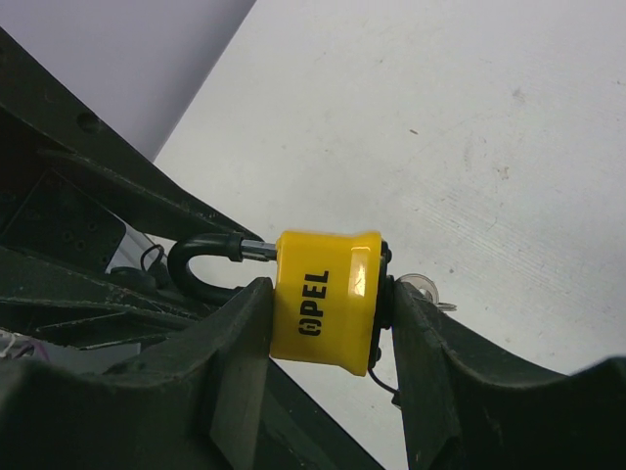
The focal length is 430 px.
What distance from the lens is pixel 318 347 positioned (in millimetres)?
139

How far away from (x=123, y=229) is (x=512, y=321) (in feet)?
1.275

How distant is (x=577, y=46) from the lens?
465mm

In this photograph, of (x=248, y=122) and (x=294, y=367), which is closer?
(x=294, y=367)

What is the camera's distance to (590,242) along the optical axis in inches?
16.38

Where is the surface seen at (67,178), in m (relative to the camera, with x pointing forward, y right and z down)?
(0.172, -0.096, -0.022)

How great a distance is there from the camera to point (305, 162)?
605 mm

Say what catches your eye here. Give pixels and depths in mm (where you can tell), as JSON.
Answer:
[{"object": "yellow padlock", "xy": [339, 264], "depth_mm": 136}, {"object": "silver key", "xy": [446, 306]}]

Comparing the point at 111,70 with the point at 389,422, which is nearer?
the point at 389,422

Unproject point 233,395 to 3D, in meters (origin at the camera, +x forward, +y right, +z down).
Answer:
(0.089, -0.016, 0.033)

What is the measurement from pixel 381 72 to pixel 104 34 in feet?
1.346

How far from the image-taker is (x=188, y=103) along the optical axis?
788 mm

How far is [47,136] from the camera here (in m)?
0.147

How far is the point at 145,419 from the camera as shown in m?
0.052

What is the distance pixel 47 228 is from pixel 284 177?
45.6cm

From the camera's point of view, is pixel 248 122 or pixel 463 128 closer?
pixel 463 128

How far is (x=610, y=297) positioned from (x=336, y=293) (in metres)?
0.390

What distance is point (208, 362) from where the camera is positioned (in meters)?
0.076
